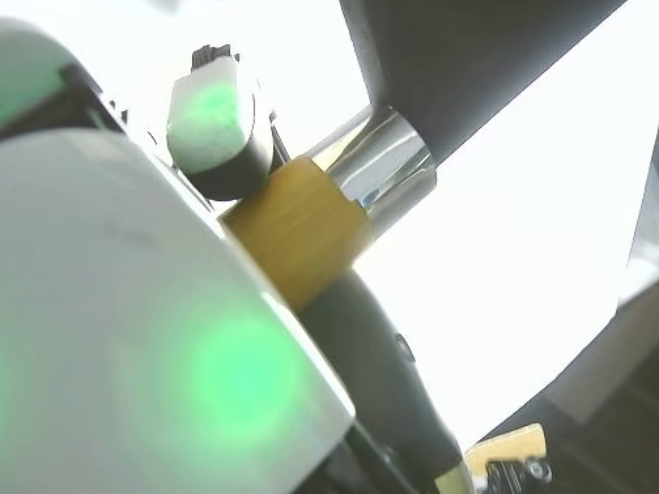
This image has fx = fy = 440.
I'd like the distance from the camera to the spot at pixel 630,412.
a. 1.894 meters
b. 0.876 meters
a.
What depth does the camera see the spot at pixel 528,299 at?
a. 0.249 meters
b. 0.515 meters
b.
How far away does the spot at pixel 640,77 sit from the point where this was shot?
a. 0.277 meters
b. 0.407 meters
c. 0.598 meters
b.
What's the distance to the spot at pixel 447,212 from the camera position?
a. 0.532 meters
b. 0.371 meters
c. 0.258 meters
b.
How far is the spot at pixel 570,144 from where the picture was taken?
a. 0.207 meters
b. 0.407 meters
b.
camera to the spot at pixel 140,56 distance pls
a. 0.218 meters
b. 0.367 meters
a.
